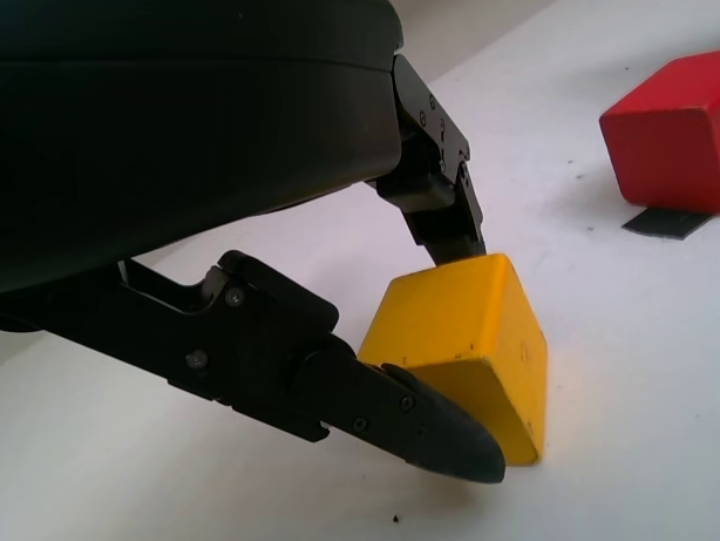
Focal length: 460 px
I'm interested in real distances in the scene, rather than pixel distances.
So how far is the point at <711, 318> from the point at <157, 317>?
The distance is about 17.4 centimetres.
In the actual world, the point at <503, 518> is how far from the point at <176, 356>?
Close to 11.4 centimetres.
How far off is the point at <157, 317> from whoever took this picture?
Depth: 7.6 centimetres.
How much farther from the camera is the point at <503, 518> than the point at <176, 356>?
Something like 6.1 centimetres.
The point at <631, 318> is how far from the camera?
About 17.0 centimetres.
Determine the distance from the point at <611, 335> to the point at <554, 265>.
That's roughly 4.7 centimetres.
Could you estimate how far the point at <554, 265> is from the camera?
Approximately 20.7 centimetres.
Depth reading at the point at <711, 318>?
I'd say 15.6 centimetres.
